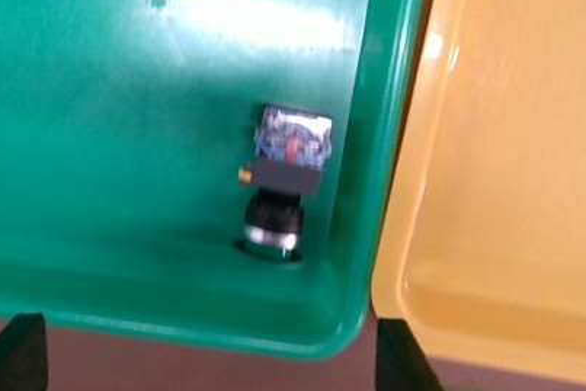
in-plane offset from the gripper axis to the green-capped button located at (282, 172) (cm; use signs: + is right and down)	(2.5, -2.6)
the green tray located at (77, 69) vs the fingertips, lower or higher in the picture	higher
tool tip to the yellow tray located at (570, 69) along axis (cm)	13.2
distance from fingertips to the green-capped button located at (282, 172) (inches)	4.5
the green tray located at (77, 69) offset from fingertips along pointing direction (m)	0.136
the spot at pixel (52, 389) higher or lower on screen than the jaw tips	lower
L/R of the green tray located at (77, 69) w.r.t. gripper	left
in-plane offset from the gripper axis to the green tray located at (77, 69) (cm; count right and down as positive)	(-7.9, -7.5)
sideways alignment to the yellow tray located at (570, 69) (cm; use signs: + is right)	17.5
